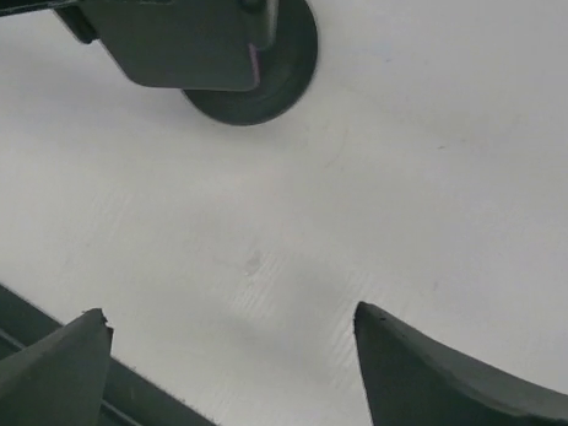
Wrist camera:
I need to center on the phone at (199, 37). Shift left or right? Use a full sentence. Relative to my fingers, the phone at (199, 37) is on my left.
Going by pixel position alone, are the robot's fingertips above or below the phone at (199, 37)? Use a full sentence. The robot's fingertips appear below the phone at (199, 37) in the image.
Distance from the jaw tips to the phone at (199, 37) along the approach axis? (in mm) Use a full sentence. Depth-wise, along the approach, the phone at (199, 37) lies in front of the fingers by 127 millimeters.
